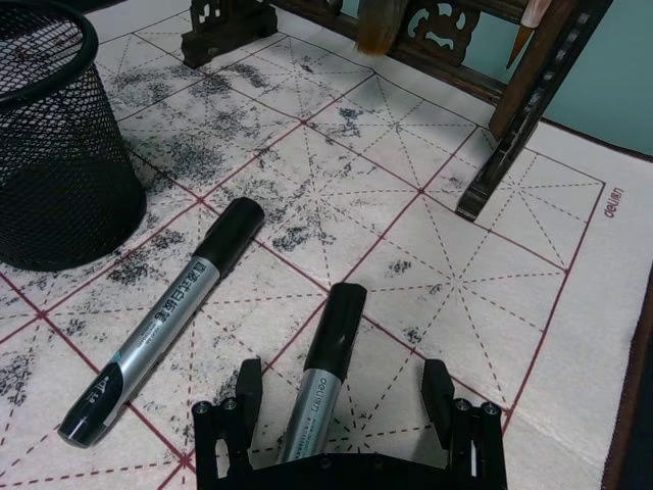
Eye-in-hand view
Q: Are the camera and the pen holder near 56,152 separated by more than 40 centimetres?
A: no
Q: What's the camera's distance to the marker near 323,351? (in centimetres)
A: I'd estimate 17.4 centimetres.
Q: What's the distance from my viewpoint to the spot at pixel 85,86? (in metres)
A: Roughly 0.162 metres from the viewpoint.
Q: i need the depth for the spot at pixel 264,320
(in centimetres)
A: About 19.7 centimetres.
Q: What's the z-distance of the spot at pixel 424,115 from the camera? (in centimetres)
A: The spot at pixel 424,115 sits about 31.4 centimetres away.
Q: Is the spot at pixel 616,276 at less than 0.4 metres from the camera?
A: yes
